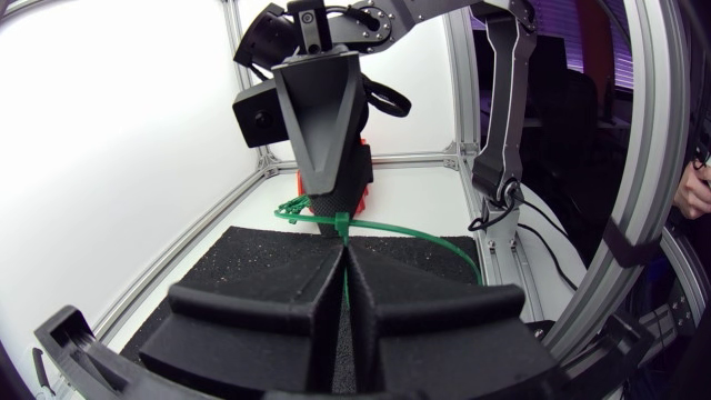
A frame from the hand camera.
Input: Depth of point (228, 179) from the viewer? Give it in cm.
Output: 78.7 cm
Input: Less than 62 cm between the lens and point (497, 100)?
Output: Yep
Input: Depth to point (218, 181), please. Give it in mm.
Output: 743 mm
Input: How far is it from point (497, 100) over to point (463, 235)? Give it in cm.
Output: 26.9 cm
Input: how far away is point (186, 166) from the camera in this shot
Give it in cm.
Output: 62.0 cm
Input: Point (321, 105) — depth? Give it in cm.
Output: 13.4 cm
